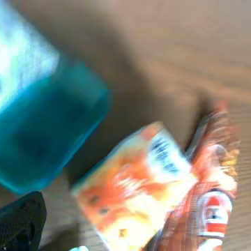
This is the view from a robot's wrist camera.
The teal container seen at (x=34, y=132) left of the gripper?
yes
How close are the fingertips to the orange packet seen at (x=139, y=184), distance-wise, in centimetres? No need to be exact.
4 cm
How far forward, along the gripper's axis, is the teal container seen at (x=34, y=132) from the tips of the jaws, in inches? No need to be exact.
1 in
